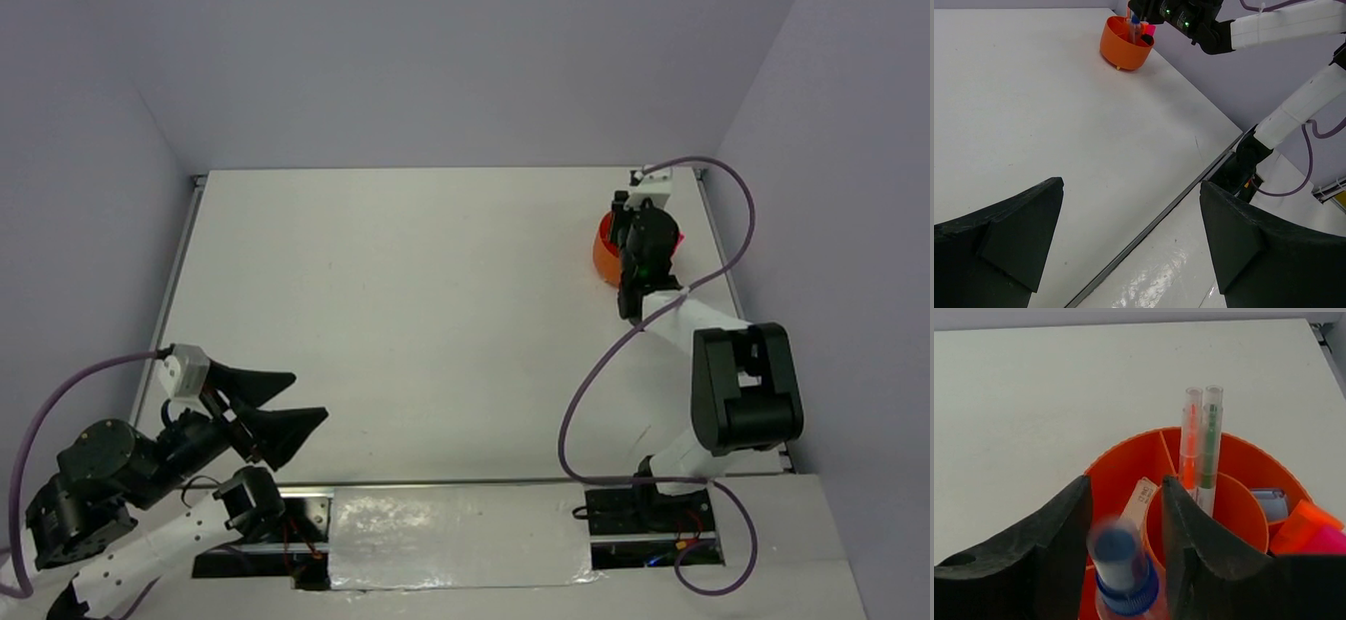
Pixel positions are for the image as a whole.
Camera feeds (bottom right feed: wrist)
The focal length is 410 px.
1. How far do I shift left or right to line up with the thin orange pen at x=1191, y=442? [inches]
Something like 1.2 in right.
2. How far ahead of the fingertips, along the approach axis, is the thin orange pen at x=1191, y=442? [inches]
The thin orange pen at x=1191, y=442 is 1.7 in ahead.
